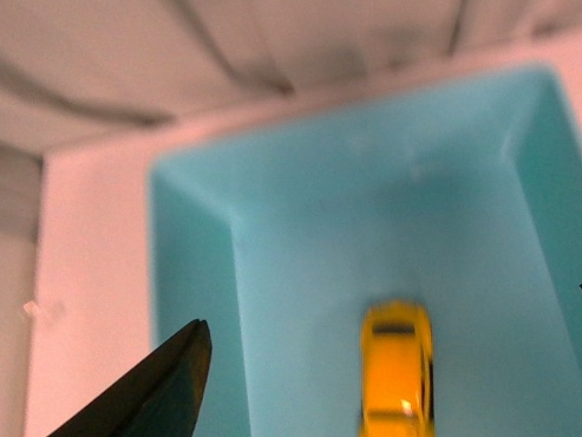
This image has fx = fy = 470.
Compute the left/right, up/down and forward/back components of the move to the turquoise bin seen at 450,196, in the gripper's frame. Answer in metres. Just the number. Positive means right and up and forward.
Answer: [0.07, -0.09, 0.24]
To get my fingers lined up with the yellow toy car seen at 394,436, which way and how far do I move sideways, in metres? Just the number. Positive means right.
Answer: 0.02
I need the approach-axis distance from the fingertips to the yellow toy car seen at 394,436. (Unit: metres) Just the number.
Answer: 0.09
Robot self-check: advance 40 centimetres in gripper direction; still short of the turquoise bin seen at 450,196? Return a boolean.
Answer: False
